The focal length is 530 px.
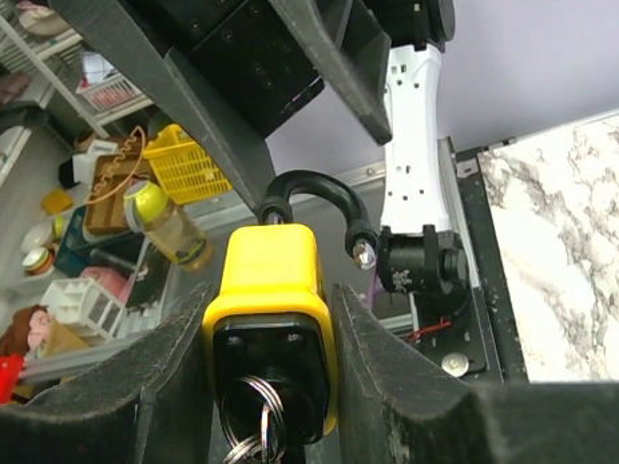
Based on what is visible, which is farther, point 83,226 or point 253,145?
point 83,226

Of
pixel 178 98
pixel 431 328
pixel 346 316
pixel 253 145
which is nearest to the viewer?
pixel 346 316

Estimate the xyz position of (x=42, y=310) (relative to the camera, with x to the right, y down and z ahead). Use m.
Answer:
(-0.959, 0.283, 1.858)

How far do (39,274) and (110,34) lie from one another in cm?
230.4

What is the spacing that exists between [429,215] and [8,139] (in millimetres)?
2182

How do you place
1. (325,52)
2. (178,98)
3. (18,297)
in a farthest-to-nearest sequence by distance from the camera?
1. (18,297)
2. (178,98)
3. (325,52)

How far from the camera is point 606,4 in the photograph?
2.147ft

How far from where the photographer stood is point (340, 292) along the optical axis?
0.134m

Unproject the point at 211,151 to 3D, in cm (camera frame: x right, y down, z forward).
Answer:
(-3.3, -2.7, 17.5)

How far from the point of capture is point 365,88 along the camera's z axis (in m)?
0.162

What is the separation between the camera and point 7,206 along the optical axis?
2.467m

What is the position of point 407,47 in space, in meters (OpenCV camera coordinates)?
(0.098, -0.185, 0.526)

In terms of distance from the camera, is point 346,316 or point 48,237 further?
point 48,237

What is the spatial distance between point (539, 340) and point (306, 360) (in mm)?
539

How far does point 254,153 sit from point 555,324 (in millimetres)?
499

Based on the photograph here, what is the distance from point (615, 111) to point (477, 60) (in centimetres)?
21.1

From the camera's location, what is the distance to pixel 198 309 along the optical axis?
0.392 ft

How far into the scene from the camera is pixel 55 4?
18.7 centimetres

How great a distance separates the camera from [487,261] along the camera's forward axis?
669mm

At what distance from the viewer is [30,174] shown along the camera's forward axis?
2626 millimetres

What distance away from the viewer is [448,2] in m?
0.536

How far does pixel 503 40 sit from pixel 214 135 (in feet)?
2.094

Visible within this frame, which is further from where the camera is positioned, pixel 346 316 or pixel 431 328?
pixel 431 328
